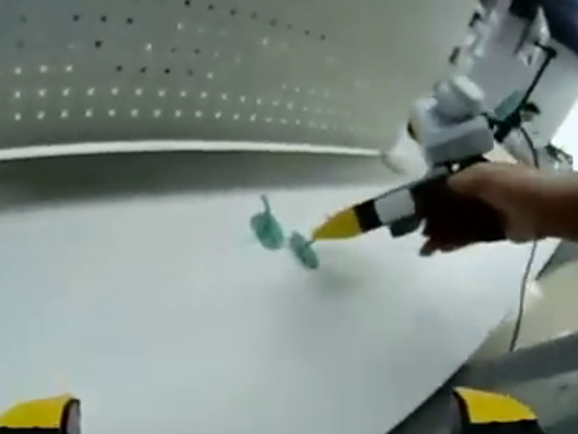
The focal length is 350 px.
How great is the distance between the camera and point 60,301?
21.5 centimetres

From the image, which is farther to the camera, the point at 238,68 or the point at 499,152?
the point at 499,152

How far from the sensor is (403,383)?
0.943 ft

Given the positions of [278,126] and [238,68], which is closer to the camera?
[238,68]

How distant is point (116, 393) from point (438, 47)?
0.646 metres

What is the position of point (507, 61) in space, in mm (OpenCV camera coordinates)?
(3161, -2240, 3964)

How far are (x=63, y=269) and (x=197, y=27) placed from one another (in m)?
0.261

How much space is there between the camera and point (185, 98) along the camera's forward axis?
0.367 m

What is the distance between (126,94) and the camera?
32.3 cm

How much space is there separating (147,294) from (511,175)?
1.008ft

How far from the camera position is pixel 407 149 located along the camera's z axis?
768mm

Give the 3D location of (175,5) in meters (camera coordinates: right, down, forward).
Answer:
(-0.103, -0.205, 0.281)

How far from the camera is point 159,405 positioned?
195mm

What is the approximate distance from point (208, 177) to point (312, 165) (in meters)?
0.177

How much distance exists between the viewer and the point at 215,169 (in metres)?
0.412

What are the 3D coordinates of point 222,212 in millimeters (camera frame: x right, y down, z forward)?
(-69, -5, 362)

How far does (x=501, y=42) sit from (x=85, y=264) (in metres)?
5.610

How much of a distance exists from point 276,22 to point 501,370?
452mm

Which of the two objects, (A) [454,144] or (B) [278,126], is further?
(B) [278,126]

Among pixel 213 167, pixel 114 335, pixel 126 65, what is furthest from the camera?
pixel 213 167

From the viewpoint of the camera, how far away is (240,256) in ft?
1.068

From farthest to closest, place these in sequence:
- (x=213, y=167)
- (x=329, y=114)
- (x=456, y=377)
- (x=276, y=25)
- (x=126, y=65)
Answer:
(x=329, y=114) → (x=213, y=167) → (x=276, y=25) → (x=456, y=377) → (x=126, y=65)

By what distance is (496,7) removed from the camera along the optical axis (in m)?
3.552
